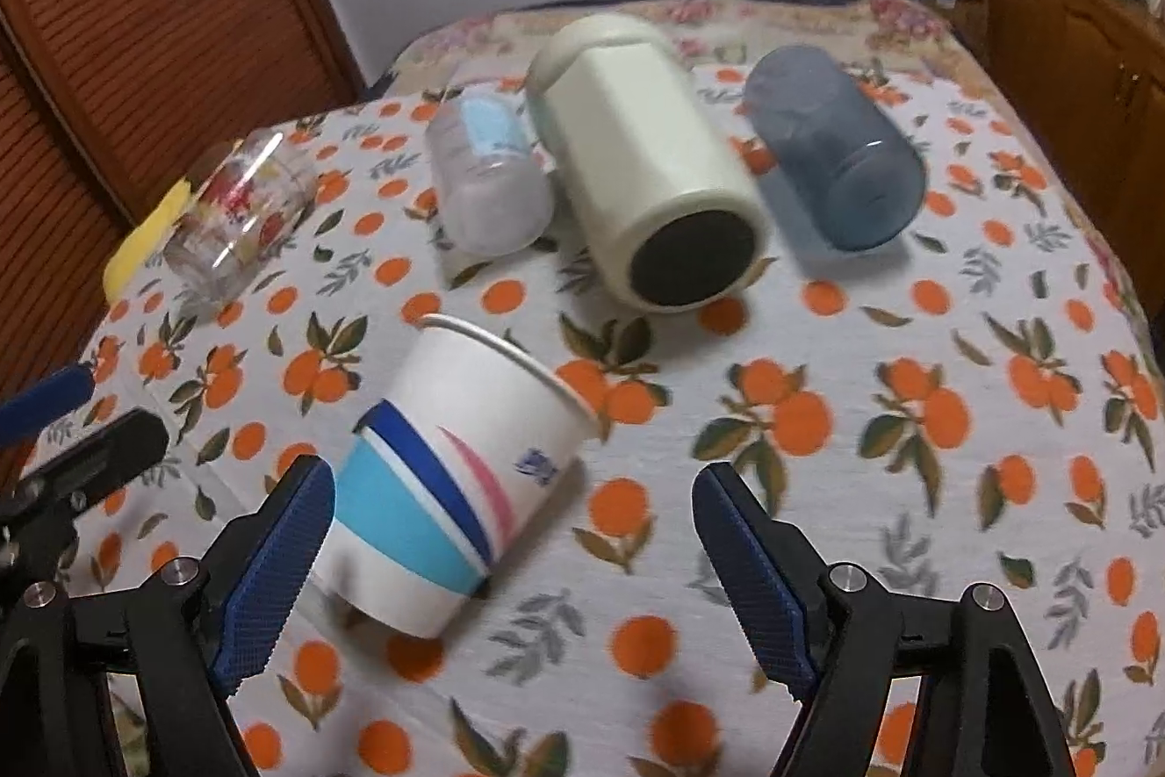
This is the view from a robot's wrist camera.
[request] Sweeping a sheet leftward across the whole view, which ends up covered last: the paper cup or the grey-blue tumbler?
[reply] the paper cup
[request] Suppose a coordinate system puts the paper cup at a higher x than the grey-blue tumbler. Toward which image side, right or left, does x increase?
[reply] left
